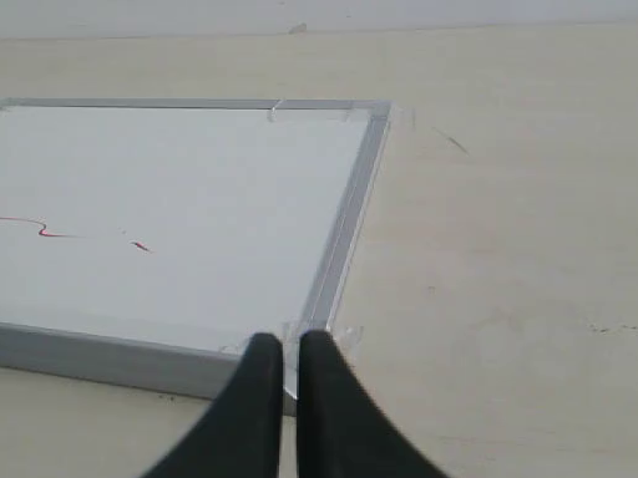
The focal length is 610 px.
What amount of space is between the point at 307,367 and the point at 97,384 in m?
0.274

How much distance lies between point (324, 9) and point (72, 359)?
1.554 ft

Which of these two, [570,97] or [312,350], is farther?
[570,97]

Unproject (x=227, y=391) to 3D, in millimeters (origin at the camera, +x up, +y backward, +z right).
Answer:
(-23, -92, -14)

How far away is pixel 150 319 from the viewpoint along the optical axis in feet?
1.211

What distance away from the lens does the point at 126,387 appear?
1.100ft

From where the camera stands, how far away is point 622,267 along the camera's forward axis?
0.360 metres

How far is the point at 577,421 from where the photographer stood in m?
0.290

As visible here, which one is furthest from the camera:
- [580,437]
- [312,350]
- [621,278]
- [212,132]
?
[212,132]

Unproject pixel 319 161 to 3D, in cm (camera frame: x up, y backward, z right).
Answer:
(6.2, -48.2, 0.0)

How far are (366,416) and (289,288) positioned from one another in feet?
0.947

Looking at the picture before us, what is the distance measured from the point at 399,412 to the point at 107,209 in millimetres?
278

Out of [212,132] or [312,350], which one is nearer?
[312,350]

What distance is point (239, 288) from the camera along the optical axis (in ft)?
1.249

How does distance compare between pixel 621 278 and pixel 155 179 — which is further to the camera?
pixel 155 179

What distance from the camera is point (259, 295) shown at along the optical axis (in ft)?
1.223

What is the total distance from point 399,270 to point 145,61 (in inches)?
17.87

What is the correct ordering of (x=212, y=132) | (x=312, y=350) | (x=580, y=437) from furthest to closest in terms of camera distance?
(x=212, y=132) → (x=580, y=437) → (x=312, y=350)

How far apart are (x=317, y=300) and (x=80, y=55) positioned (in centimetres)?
53.0

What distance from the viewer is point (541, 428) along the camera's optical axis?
28.9cm

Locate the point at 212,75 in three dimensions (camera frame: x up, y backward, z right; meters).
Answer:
(0.173, -0.638, -0.112)

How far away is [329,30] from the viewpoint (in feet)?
2.229

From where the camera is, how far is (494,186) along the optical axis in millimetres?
432
